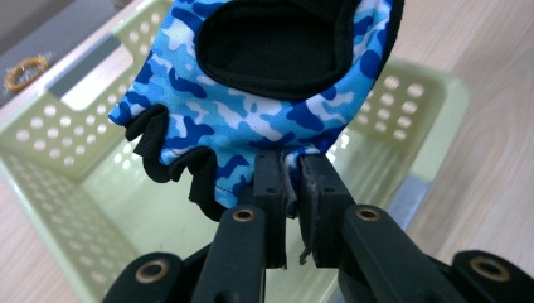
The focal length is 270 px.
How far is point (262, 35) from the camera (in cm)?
9.7
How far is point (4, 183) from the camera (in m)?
0.311
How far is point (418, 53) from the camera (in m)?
0.263
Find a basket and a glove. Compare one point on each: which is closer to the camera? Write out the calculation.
Basket: at (110, 217), depth ≈ 25.4 cm
Glove: at (252, 83), depth ≈ 8.9 cm
Compare the depths: 8.9 < 25.4
Closer: glove
